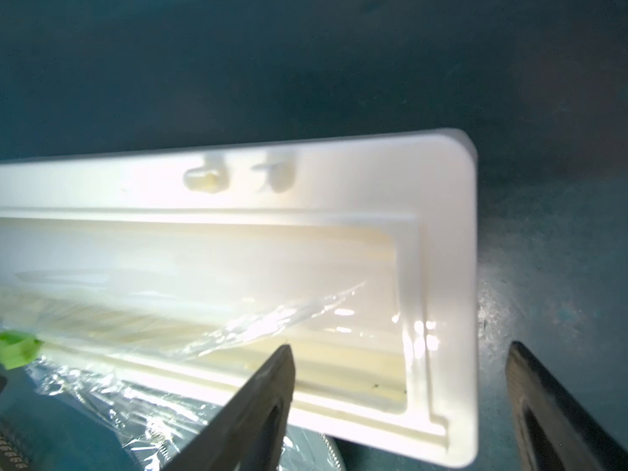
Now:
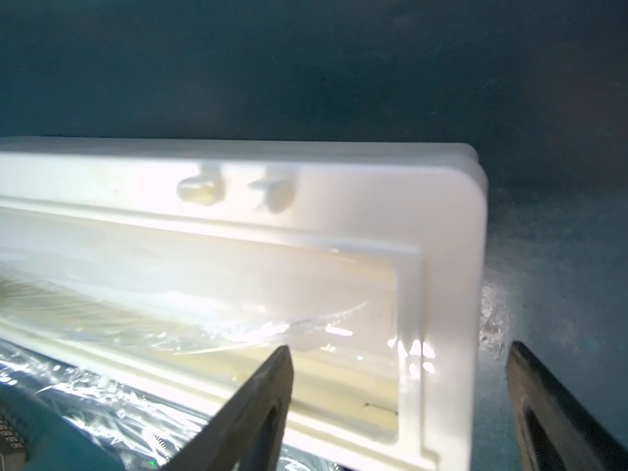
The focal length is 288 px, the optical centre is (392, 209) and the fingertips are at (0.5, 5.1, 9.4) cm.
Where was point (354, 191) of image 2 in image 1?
[350, 166]
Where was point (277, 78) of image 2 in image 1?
[259, 80]
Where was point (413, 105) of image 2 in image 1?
[385, 95]
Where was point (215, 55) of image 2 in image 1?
[203, 64]
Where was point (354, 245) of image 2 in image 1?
[354, 218]
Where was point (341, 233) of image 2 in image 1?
[341, 208]
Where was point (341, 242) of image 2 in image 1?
[342, 217]
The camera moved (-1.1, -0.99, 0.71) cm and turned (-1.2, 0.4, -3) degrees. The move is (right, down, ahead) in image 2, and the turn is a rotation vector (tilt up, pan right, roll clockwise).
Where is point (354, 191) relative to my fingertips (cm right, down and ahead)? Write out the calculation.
Match in image 1: (350, 166)
Lens distortion: small
Corrected for the turn = (350, 166) rotated by (1.2, -0.4, 3) degrees = (350, 158)
Parallax in y = 158 - 191 = -33 px
Pixels from centre = 158 - 209 = -51 px
Depth = (focal length * move down - pixels from centre * move ahead) / parallax = (288 * (-0.99) - (-51) * 0.71) / (-33) = (-285.12 - (-36.21)) / (-33) = -248.91 / (-33) = 7.5 cm
Right of the camera = (x - centre x) * depth / focal length = (354 - 392) * 7.5 / 288 = -1.0 cm
Down from the camera = (y - centre y) * depth / focal length = (191 - 209) * 7.5 / 288 = -0.5 cm
Offset = (right, down, depth) - fingertips = (-1.0, -0.5, 7.5) - (0.5, 5.1, 9.4) = (-1.5, -5.6, -1.9) cm
Between the fingers? no
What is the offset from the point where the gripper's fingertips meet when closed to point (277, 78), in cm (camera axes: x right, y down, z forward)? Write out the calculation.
Match in image 1: (259, 80)
Lens distortion: small
Corrected for the turn = (259, 80) rotated by (1.2, -0.4, 3) degrees = (262, 65)
Parallax in x = 262 - 277 = -15 px
Pixels from centre = 262 - 392 = -130 px
Depth = (focal length * move right - pixels from centre * move ahead) / parallax = (288 * (-1.1) - (-130) * 0.71) / (-15) = (-316.8 - (-92.3)) / (-15) = -224.5 / (-15) = 15.0 cm
Right of the camera ≈ -6.0 cm
Down from the camera ≈ -6.4 cm
Offset = (right, down, depth) - fingertips = (-6.0, -6.4, 15.0) - (0.5, 5.1, 9.4) = (-6.5, -11.5, 5.6) cm
Between the fingers? no
